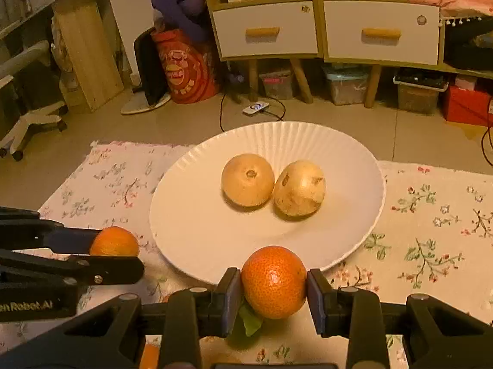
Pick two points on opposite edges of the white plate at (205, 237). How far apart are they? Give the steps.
Actual size ≈ 20.8 cm
Edge pixels: (149, 214), (385, 184)
Size in pixels = √((385 - 149)² + (214 - 184)²) = 238 px
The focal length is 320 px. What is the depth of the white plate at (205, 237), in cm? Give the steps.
Distance = focal length × actual size / size in pixels = 320 × 20.8 / 238 = 28.0 cm
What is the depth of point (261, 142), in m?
0.35
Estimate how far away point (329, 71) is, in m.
1.04
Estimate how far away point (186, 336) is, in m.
0.07
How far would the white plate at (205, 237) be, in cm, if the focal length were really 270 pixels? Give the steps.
Distance = focal length × actual size / size in pixels = 270 × 20.8 / 238 = 23.6 cm
